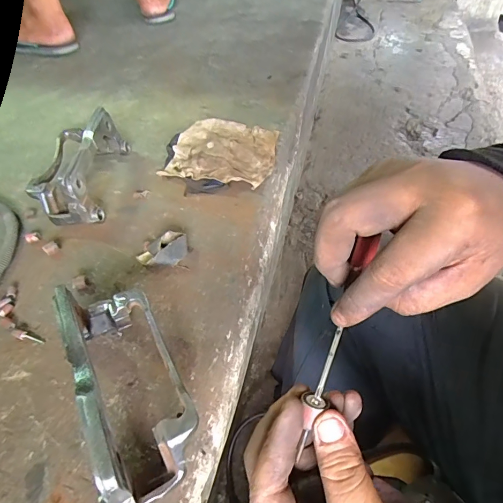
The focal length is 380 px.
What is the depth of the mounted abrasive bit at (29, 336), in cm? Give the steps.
Endpoints: (11, 332), (44, 341)
Real size ≈ 3.5 cm
Size in pixels = √((44 - 11)² + (341 - 332)²) = 34 px
Distance from the camera = focal length × real size / size in pixels = 380 × 3.5 / 34 = 39.1 cm
